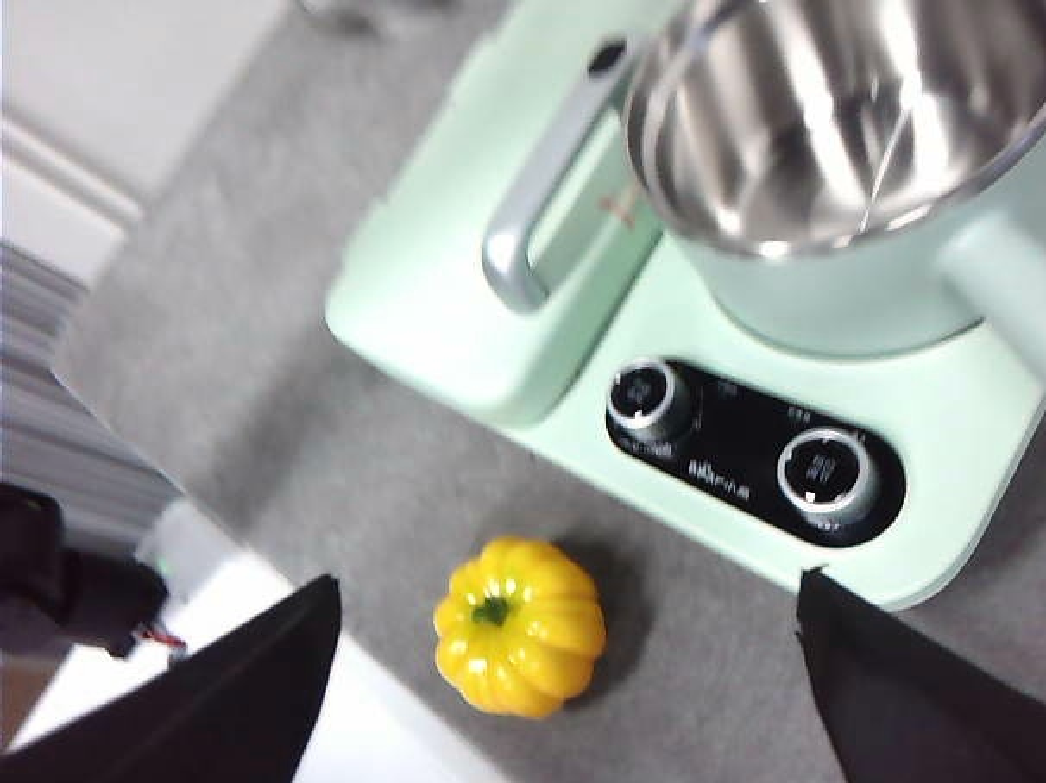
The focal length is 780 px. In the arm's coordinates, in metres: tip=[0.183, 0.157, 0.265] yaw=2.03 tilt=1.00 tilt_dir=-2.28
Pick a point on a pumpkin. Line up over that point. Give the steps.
Pumpkin: at (520, 626)
Going straight down, the gripper lands at: (887, 755)
Gap right in the picture ~ -0.136 m
Gap up in the picture ~ 0.053 m
Picture right, in the arm's axes = (cos(yaw), sin(yaw)) = (cos(2.03), sin(2.03)) = (-0.443, 0.896)
Picture up, in the arm's axes = (-sin(yaw), cos(yaw)) = (-0.896, -0.443)
Move = gap right * picture right + gap up * picture up = -0.136 * (-0.443, 0.896) + 0.053 * (-0.896, -0.443) = (0.013, -0.145) m
Goal = tip + move = (0.183, 0.157) + (0.013, -0.145) = (0.196, 0.012) m
Length of the move = sqrt(0.013**2 + (-0.145)**2) = 0.146 m
Already lined up (within 0.02 m)? 0.146 >= 0.02, so no
